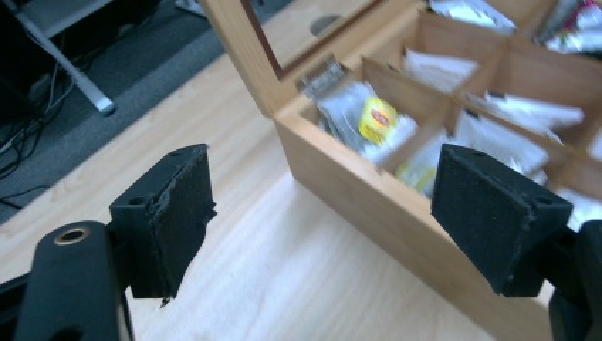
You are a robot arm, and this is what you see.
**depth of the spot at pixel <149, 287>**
0.06 meters

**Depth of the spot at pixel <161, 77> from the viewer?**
1.52 meters

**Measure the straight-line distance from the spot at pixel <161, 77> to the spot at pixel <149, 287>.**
1.67 meters

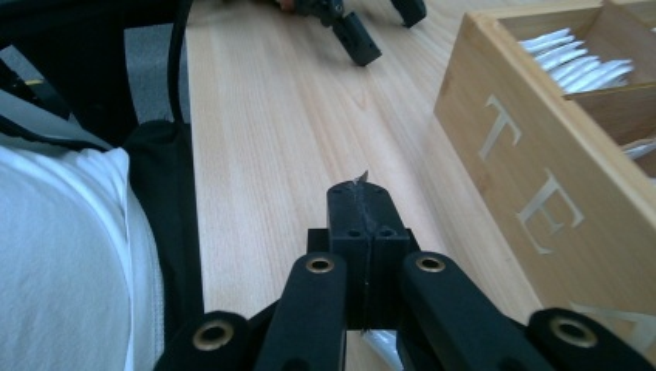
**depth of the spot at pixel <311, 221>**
0.19 meters

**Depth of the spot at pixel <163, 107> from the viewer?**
1.18 meters

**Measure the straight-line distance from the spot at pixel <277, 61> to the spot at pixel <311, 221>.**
0.16 meters

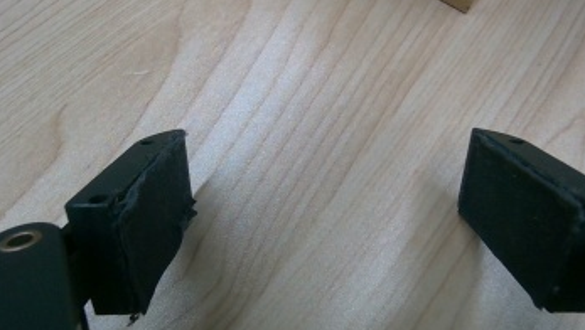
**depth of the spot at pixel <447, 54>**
0.12 meters

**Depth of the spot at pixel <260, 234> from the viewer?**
0.10 meters

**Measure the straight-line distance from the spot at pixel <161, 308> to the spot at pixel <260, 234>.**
0.03 meters

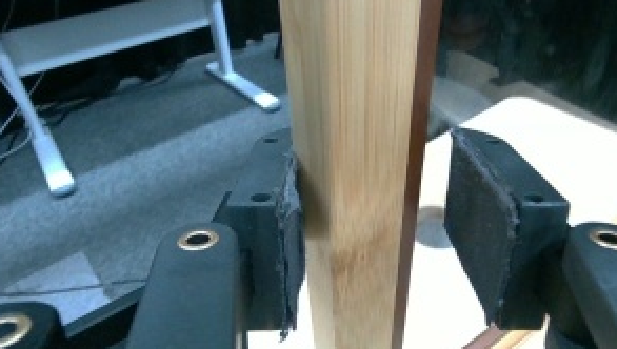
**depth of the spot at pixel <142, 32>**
1.77 meters

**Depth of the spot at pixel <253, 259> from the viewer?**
0.08 meters

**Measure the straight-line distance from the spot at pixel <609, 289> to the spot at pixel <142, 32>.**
1.92 meters

